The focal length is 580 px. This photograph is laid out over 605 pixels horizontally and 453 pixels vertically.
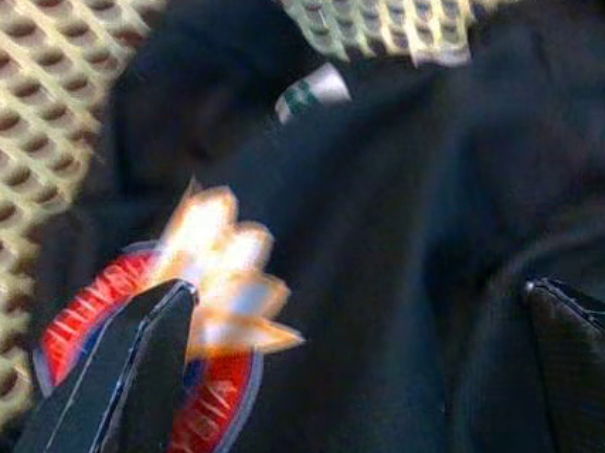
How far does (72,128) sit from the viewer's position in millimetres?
167

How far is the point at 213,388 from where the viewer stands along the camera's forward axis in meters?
0.111

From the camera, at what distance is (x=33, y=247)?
0.156m

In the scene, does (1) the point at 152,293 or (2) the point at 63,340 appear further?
(2) the point at 63,340

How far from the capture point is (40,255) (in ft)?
0.504

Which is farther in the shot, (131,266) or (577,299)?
(131,266)

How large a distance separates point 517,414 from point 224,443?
0.171 feet

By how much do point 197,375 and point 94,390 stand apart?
0.041 m

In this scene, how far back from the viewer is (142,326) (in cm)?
8.5

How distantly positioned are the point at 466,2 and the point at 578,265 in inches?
4.75

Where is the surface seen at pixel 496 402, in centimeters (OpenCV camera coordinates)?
(3.3, 3.0, 9.7)

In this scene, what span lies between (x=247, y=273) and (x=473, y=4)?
0.135m

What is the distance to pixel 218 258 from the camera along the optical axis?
129mm

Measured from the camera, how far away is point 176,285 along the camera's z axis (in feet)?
0.336

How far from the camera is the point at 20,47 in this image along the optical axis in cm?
15.2

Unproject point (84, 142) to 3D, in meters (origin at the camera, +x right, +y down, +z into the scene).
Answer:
(-0.064, -0.025, 0.169)

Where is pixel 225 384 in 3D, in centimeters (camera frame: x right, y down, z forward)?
(-1.5, 3.1, 11.2)

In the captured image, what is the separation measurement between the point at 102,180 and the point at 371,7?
0.357 ft

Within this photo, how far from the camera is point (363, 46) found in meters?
0.205

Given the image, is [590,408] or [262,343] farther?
[262,343]
